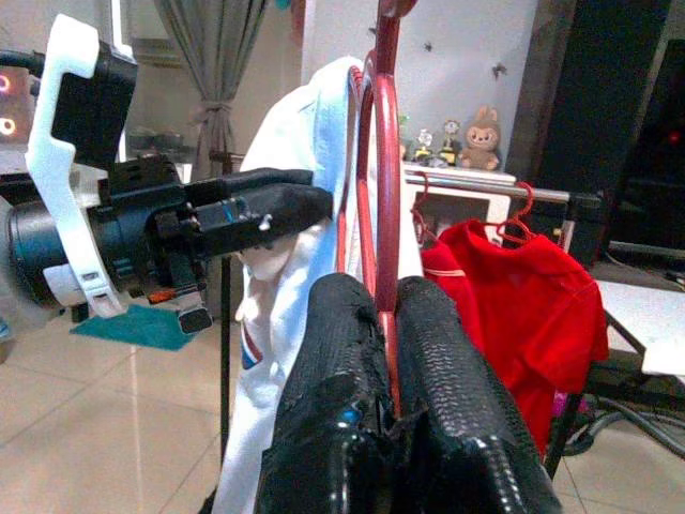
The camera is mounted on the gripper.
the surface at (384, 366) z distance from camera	6.8 cm
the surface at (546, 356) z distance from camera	72.6 cm
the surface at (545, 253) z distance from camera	72.7 cm
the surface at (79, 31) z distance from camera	14.1 cm
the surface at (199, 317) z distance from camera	19.6 cm
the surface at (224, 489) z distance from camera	32.2 cm
